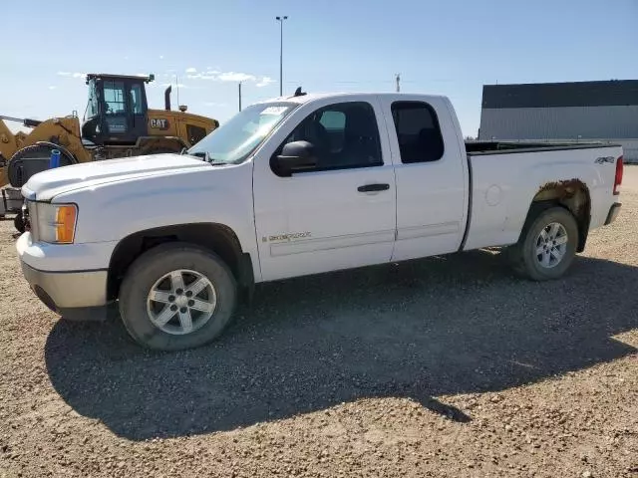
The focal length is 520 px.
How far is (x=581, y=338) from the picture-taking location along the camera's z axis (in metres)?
4.35

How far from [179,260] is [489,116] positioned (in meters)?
55.6

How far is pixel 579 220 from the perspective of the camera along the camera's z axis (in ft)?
20.0

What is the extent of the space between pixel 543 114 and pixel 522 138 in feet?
12.4

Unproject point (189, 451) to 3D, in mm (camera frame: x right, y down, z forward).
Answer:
(-718, 1183, 2873)

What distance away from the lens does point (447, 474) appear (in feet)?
8.77

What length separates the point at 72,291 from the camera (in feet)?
12.2

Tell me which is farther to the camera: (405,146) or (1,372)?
(405,146)

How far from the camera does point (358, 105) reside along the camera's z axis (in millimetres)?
4715

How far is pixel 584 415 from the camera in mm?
3199

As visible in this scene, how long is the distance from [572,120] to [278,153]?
55016 mm

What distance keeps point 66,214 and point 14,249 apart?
4534mm

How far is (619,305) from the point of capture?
16.9 feet

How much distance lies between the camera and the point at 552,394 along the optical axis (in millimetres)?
3443

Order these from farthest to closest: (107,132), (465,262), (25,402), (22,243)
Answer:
1. (107,132)
2. (465,262)
3. (22,243)
4. (25,402)

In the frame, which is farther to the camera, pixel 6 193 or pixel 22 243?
pixel 6 193

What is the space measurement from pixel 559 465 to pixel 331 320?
2.35 meters

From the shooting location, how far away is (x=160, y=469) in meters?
2.72

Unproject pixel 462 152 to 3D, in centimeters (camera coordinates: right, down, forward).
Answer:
(139, -84, 502)

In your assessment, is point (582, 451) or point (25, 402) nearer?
point (582, 451)

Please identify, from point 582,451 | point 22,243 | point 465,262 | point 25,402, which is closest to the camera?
point 582,451

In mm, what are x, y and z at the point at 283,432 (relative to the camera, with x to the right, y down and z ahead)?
(-209, 1143, 3045)

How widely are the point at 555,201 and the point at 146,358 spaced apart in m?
4.69
